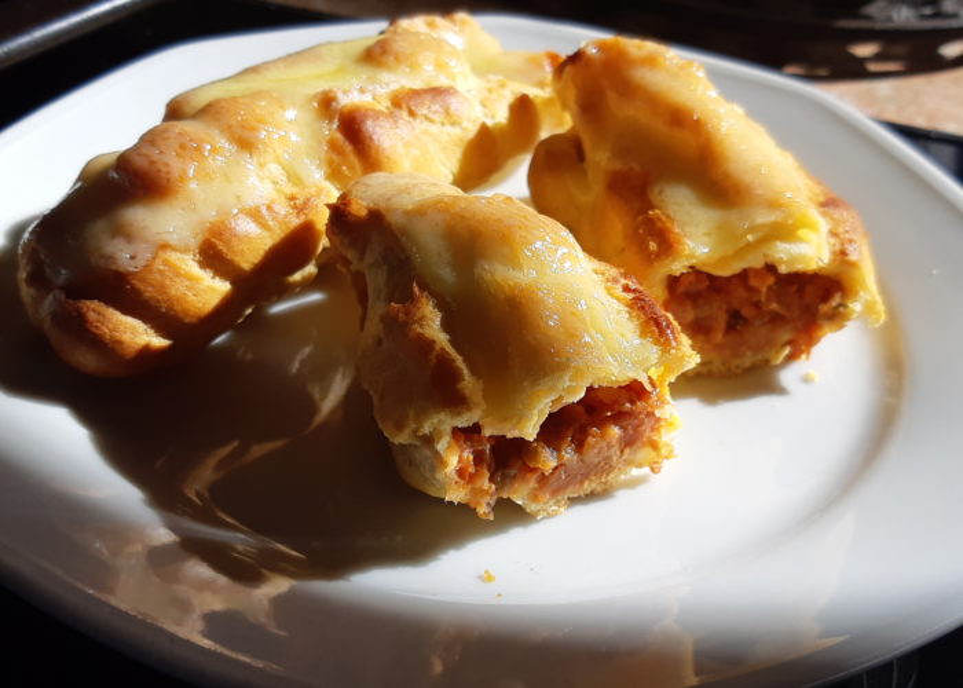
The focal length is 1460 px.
(1) Tell me how far into the scene the pastry crust located at <267, 183> sits, measured from the camera.
Solution: about 315 mm
(2) how far away is the spot at <179, 135> from the camera in this shot
Solution: about 309 mm
(3) What's the camera depth reading for the spot at <443, 567>?
Solution: about 286 mm
(4) whats closer to the camera the spot at <35, 537> or the spot at <336, 174>
Solution: the spot at <35, 537>
